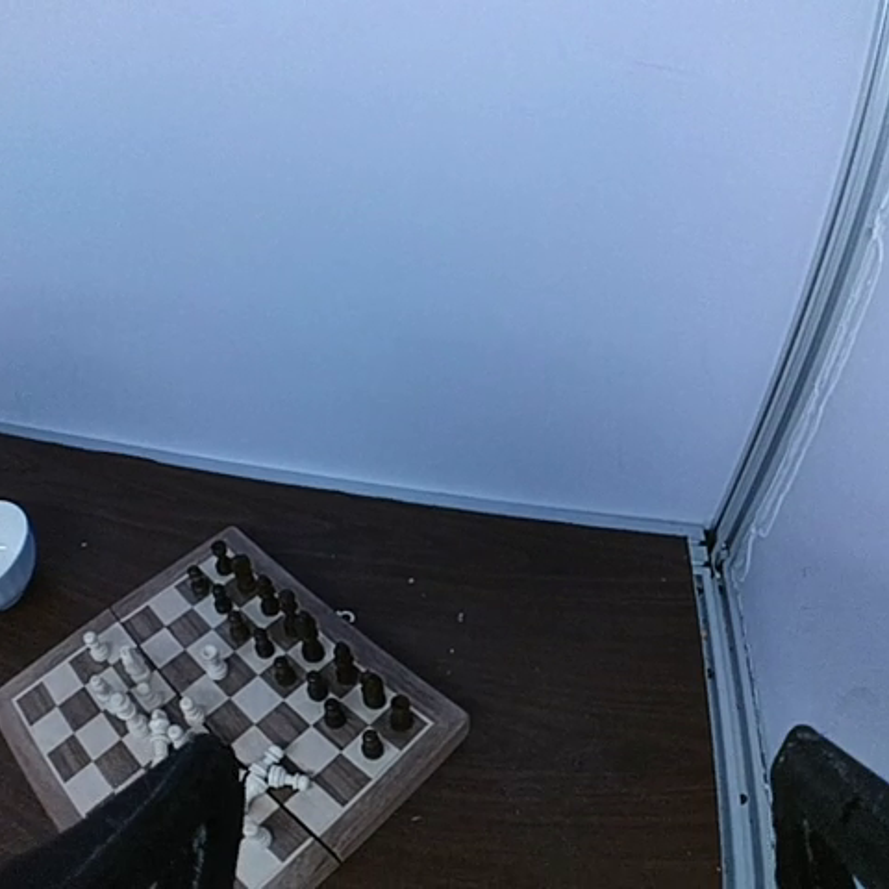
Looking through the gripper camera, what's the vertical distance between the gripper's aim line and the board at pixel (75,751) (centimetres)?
Down 27.0 cm.

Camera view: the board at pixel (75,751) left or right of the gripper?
Left.

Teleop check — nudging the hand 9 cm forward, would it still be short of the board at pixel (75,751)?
Yes.

